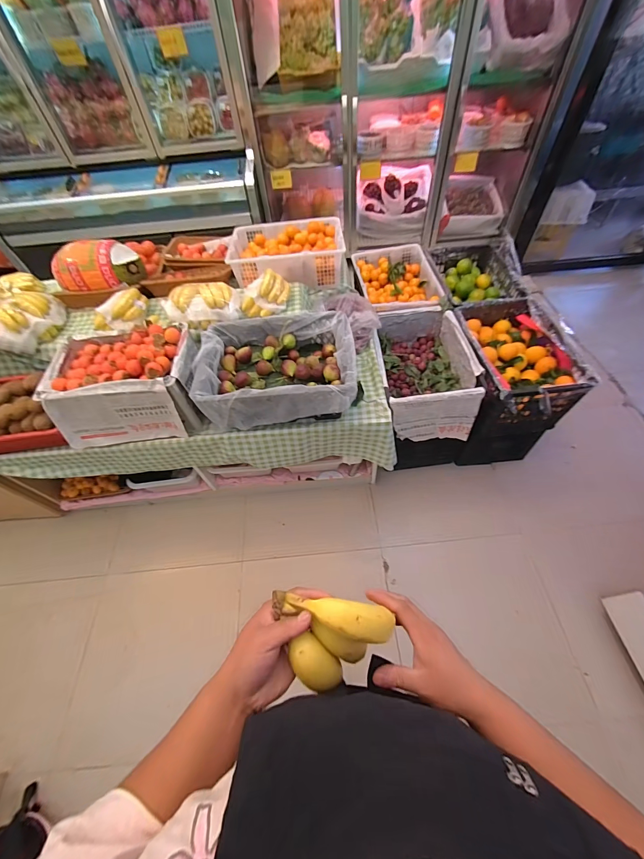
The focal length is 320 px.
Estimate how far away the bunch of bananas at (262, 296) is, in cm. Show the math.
Edge pixels: (243, 293), (290, 293)
True size ≈ 17.3 cm
Apparent size = 290 - 243 = 47 px
Distance = focal length × true size / apparent size = 320 × 17.3 / 47 = 117.8 cm
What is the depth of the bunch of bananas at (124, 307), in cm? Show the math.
Edge pixels: (93, 326), (148, 300)
True size ≈ 22.2 cm
Apparent size = √((148 - 93)² + (326 - 300)²) = 61 px
Distance = focal length × true size / apparent size = 320 × 22.2 / 61 = 116.5 cm
